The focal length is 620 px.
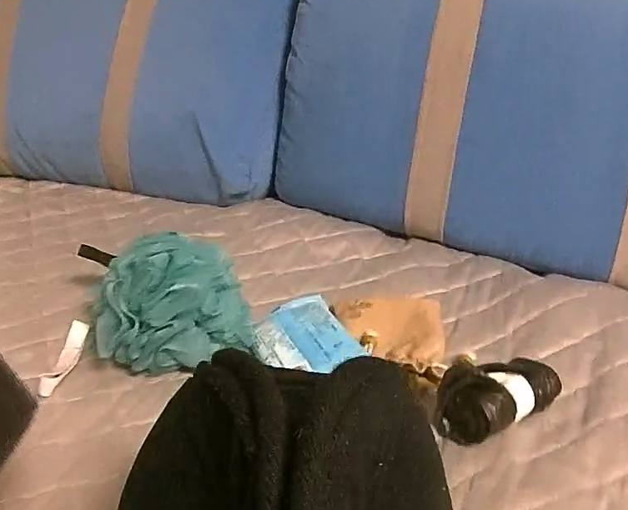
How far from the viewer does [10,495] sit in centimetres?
34.7

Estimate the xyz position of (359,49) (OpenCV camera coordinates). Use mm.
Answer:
(48, -225, 651)

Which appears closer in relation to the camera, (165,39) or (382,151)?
(382,151)

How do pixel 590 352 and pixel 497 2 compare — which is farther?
pixel 497 2

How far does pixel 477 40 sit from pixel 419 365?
0.348 meters

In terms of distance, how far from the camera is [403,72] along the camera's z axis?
24.93 inches

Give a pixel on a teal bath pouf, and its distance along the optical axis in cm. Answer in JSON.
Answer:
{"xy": [168, 306], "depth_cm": 42.9}

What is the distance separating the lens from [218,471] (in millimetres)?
131

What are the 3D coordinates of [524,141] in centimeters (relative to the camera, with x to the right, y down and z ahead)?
(20.6, -12.0, 59.2)

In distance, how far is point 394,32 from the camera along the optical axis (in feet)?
2.073

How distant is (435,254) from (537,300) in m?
0.132

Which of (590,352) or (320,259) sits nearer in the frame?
(590,352)

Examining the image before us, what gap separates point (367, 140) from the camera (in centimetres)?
66.3

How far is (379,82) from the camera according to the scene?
0.646 m

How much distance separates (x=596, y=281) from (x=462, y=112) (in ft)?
0.712

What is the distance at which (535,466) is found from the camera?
38.0cm

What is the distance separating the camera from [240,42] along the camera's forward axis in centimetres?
71.3

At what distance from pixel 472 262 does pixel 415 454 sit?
514mm
